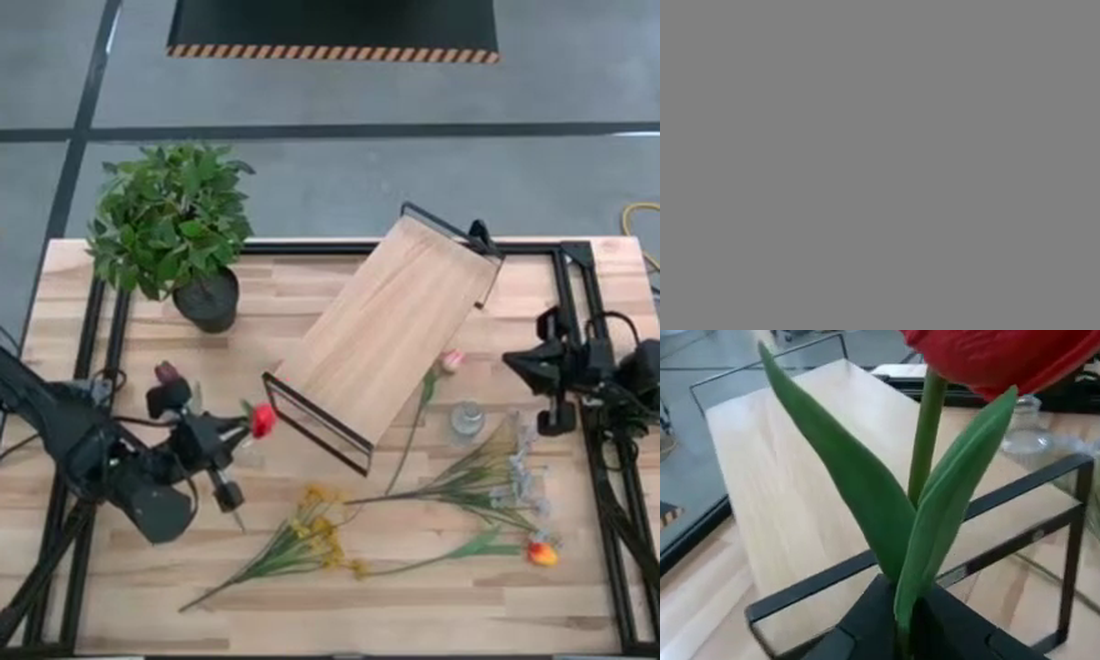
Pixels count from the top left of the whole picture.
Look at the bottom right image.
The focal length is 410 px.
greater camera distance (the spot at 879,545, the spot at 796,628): The spot at 796,628.
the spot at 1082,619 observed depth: 363 mm.
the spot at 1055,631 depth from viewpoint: 341 mm.
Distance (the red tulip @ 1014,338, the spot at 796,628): 169 mm.
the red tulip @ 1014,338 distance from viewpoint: 84 mm.
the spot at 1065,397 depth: 633 mm.
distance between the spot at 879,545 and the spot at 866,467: 19 mm.
